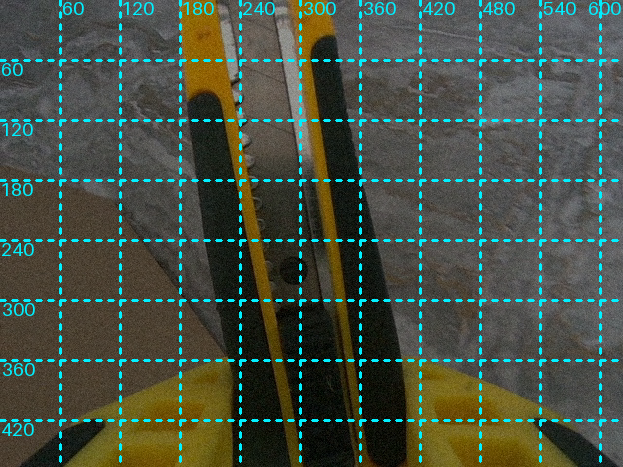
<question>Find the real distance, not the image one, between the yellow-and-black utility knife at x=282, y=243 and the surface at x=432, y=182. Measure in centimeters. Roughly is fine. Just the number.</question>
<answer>18</answer>
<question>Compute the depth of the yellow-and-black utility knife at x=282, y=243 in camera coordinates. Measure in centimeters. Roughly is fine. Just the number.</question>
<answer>8</answer>
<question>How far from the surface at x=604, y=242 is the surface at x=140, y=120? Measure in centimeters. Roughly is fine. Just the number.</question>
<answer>34</answer>
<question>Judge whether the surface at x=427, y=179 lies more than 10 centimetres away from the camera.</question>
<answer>Yes.</answer>
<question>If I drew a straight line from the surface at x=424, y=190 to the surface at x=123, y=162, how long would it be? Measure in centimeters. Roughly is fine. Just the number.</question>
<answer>24</answer>
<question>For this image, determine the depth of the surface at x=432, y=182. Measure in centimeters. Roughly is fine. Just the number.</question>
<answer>24</answer>
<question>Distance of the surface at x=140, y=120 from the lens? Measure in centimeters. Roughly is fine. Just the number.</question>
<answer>31</answer>
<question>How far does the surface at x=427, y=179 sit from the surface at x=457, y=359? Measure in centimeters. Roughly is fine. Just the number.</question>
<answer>11</answer>
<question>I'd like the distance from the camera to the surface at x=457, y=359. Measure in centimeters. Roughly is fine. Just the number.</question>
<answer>21</answer>
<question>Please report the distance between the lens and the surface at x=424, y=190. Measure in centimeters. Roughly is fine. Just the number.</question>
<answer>24</answer>
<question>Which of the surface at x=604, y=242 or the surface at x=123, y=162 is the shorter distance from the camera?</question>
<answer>surface at x=604, y=242</answer>
